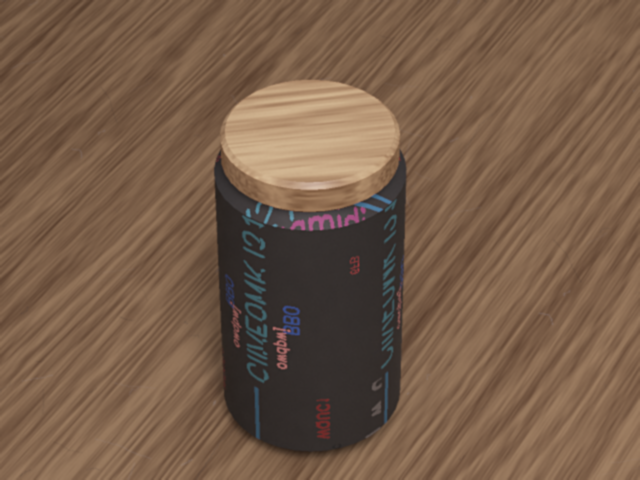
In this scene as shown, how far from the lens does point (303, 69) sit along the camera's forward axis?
115.2cm

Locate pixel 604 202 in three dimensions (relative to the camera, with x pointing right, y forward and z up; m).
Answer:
(0.141, 1.064, 0.019)

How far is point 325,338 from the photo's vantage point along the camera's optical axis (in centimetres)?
88.3

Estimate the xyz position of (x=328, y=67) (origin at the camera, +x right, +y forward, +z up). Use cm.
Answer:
(0.5, 115.3, 9.3)

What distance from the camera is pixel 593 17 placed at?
1189 mm

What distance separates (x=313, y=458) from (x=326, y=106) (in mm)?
159

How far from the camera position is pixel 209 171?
3.557 feet

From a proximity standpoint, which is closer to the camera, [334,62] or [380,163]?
[380,163]

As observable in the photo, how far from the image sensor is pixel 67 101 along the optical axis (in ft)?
3.708

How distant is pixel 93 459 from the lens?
0.930 meters

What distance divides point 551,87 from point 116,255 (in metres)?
0.260

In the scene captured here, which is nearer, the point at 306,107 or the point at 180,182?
the point at 306,107

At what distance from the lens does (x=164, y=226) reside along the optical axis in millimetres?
1051

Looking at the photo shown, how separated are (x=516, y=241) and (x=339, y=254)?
0.205 meters

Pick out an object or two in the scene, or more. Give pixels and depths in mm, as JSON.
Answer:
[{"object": "jar", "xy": [311, 263], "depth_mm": 856}]

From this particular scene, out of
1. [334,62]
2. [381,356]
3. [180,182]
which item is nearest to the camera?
[381,356]

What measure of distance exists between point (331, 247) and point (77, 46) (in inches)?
14.24

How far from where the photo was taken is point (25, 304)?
100.7 cm
